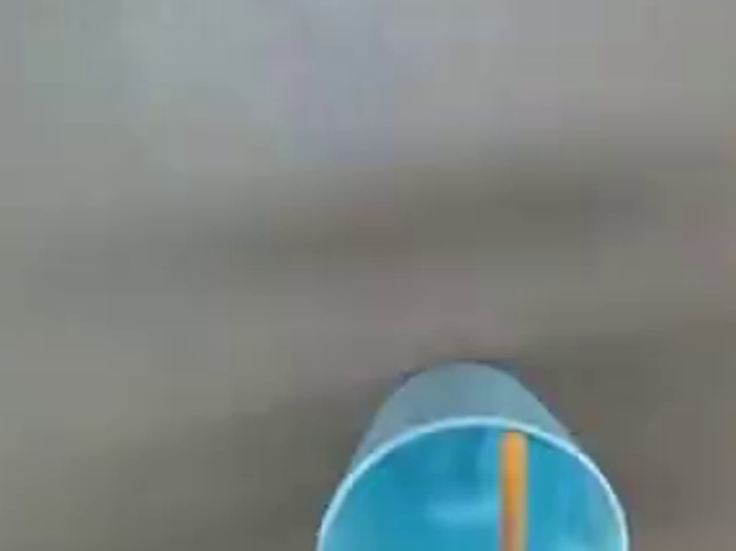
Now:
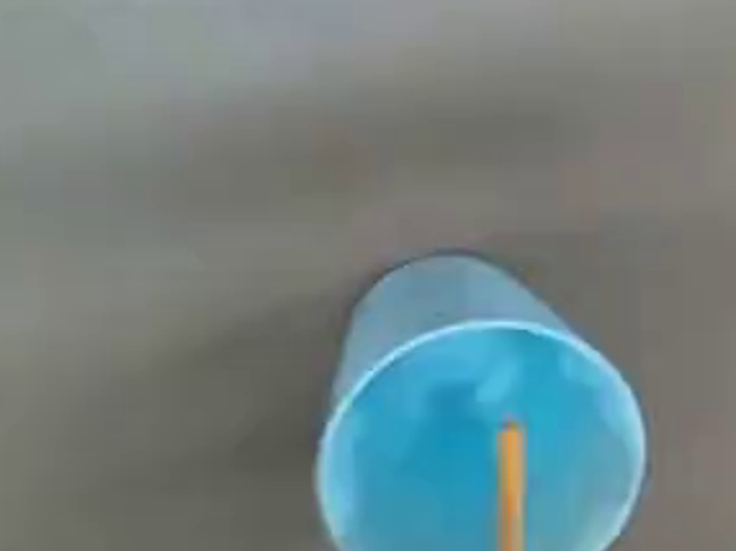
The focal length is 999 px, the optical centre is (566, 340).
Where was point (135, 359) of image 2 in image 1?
[168, 441]
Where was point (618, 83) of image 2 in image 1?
[637, 212]
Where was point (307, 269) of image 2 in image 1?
[334, 368]
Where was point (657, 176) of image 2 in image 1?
[670, 300]
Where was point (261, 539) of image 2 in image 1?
out of view
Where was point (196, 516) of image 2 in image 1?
out of view
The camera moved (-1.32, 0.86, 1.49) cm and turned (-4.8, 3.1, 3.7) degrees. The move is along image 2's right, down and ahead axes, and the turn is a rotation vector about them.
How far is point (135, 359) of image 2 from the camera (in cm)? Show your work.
Same point in image 1: (168, 441)
Lens distortion: small
Without the rotation = (168, 441) rotated by (4.8, -3.1, -3.7) degrees = (111, 386)
Shift in y = 386 − 359 = 27 px
Pixels from centre = 386 − 340 = 46 px
Depth = (focal length × move down − pixels from centre × move ahead) / shift = (999 × 0.86 − 46 × 1.49) / 27 = (859.14 − 68.54) / 27 = 790.6 / 27 = 29.3 cm
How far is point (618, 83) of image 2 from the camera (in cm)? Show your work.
Same point in image 1: (637, 212)
Lens distortion: small
Without the rotation = (637, 212) rotated by (4.8, -3.1, -3.7) degrees = (572, 124)
Shift in x = 572 − 618 = -46 px
Pixels from centre = 572 − 566 = 6 px
Depth = (focal length × move right − pixels from centre × move ahead) / shift = (999 × (-1.32) − 6 × 1.49) / (-46) = (-1318.68 − 8.94) / (-46) = -1327.62 / (-46) = 28.9 cm
